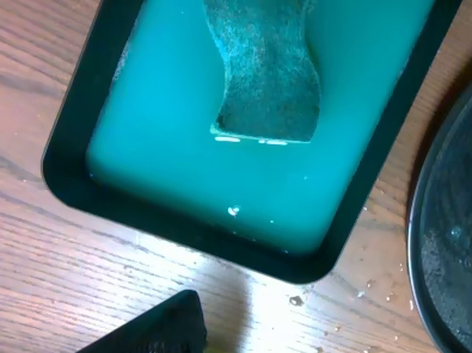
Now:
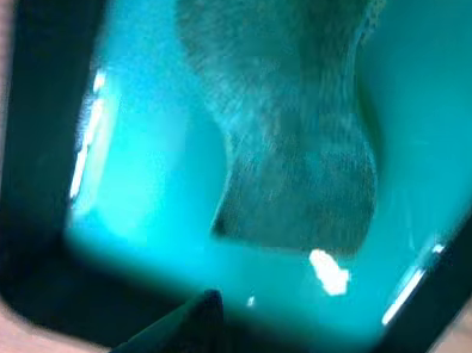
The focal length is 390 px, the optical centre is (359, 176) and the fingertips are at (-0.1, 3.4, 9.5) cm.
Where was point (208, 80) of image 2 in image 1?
[219, 25]
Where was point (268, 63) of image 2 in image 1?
[257, 13]
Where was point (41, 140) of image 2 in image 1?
[101, 62]
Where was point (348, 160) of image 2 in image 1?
[303, 77]
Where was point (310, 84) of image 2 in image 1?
[281, 26]
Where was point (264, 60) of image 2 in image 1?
[255, 11]
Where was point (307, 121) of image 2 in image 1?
[279, 50]
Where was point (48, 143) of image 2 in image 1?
[103, 67]
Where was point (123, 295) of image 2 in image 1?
[128, 202]
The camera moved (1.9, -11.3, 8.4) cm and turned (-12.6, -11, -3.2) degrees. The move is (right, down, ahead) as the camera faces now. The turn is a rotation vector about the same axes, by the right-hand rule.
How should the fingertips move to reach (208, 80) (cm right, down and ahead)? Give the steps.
In image 1: (219, 25)
Lens distortion: small
Corrected for the turn = (219, 25) rotated by (12.6, 11, 3.2) degrees = (299, -80)
Parallax in y = -80 - 80 = -160 px
Pixels from centre = -80 - 176 = -256 px
Depth = (focal length · move down - pixels from centre · move ahead) / parallax = (390 · (-11.3) - (-256) · 8.4) / (-160) = (-4407 - (-2150.4)) / (-160) = -2256.6 / (-160) = 14.1 cm
Right of the camera = (x - centre x) · depth / focal length = (208 - 359) · 14.1 / 390 = -5.5 cm
Down from the camera = (y - centre y) · depth / focal length = (80 - 176) · 14.1 / 390 = -3.5 cm
Offset = (right, down, depth) - fingertips = (-5.5, -3.5, 14.1) - (-0.1, 3.4, 9.5) = (-5.4, -6.9, 4.6) cm
Would the fingertips close on that exact spot? no
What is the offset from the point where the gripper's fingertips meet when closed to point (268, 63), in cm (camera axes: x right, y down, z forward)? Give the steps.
In image 1: (257, 13)
Lens distortion: small
Corrected for the turn = (257, 13) rotated by (12.6, 11, 3.2) degrees = (339, -97)
Parallax in y = -97 - 63 = -160 px
Pixels from centre = -97 - 176 = -273 px
Depth = (focal length · move down - pixels from centre · move ahead) / parallax = (390 · (-11.3) - (-273) · 8.4) / (-160) = (-4407 - (-2293.2)) / (-160) = -2113.8 / (-160) = 13.2 cm
Right of the camera = (x - centre x) · depth / focal length = (268 - 359) · 13.2 / 390 = -3.1 cm
Down from the camera = (y - centre y) · depth / focal length = (63 - 176) · 13.2 / 390 = -3.8 cm
Offset = (right, down, depth) - fingertips = (-3.1, -3.8, 13.2) - (-0.1, 3.4, 9.5) = (-3.0, -7.2, 3.7) cm
Would the fingertips close on that exact spot? no
